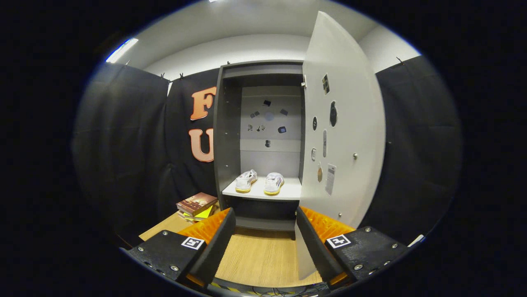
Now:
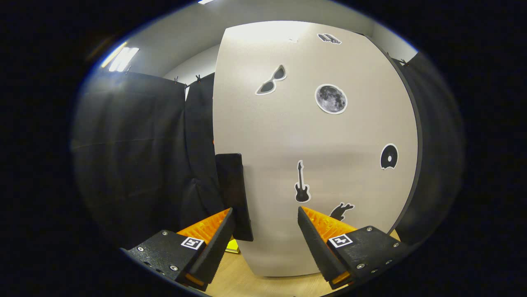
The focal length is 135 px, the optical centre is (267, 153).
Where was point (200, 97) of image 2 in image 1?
[181, 93]
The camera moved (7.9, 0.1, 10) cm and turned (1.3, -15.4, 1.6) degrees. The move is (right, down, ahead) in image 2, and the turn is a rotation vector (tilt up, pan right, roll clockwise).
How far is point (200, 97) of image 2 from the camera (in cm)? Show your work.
In image 1: (181, 93)
Lens distortion: too large to triangulate
Depth: about 101.2 cm
